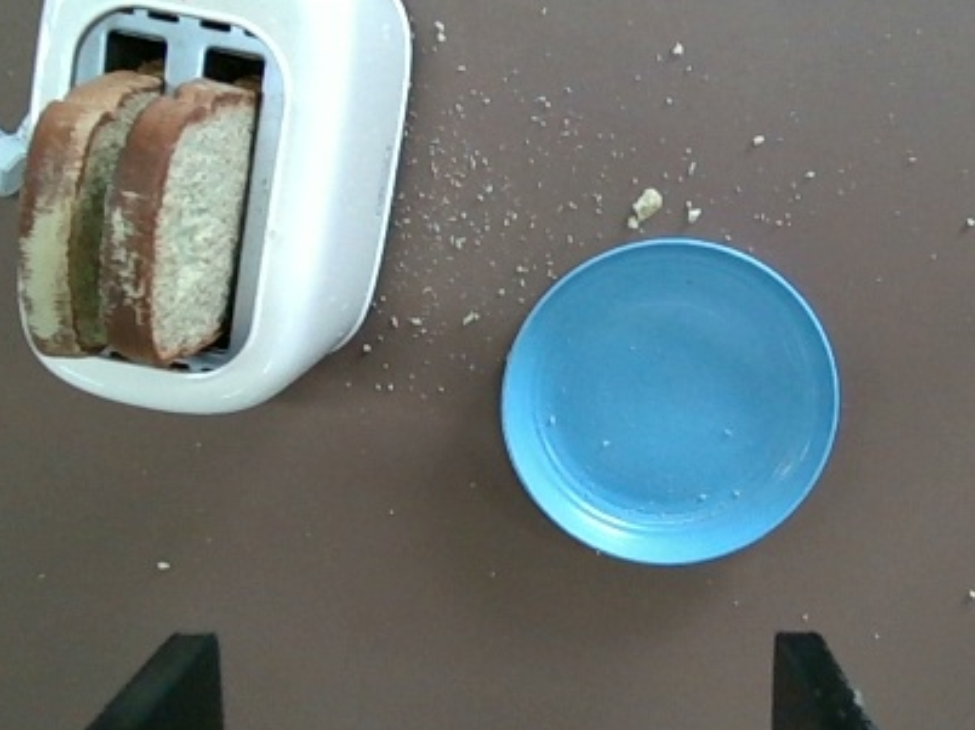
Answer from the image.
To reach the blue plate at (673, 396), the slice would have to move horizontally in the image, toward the right.
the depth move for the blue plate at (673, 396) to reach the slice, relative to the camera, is closer
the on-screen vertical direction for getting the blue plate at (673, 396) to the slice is up
